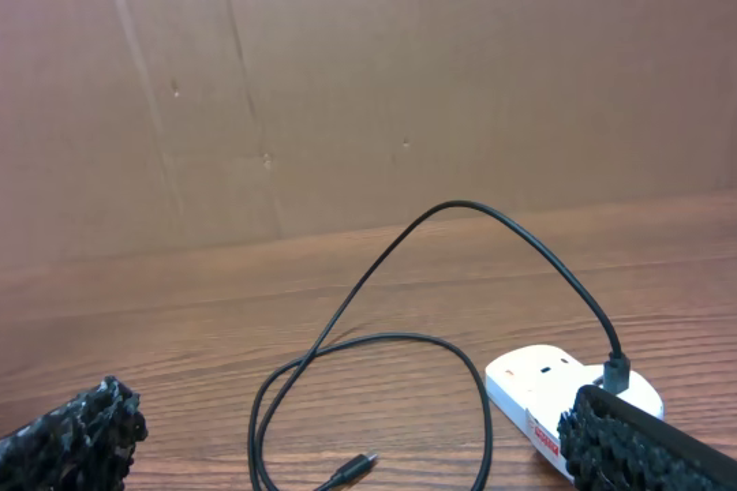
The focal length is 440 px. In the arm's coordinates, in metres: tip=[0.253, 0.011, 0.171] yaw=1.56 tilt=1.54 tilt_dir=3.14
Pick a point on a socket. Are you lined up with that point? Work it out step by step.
Socket: at (541, 389)
Where the gripper would land if lowered vertically: below the image
Error right in the image ≈ 0.098 m
Error up in the image ≈ 0.150 m
Image right, in the arm's axes = (cos(yaw), sin(yaw)) = (cos(1.56), sin(1.56)) = (0.011, 1.000)
Image up, in the arm's axes = (-sin(yaw), cos(yaw)) = (-1.000, 0.011)
Move = error right × image right + error up × image up = 0.098 × (0.011, 1.000) + 0.150 × (-1.000, 0.011) = (-0.149, 0.100) m
Target = tip + move = (0.253, 0.011) + (-0.149, 0.100) = (0.104, 0.111) m
Distance to move = √((-0.149)² + 0.100²) = 0.179 m
Lined up (within 0.02 m)? 0.179 ≥ 0.02, so no
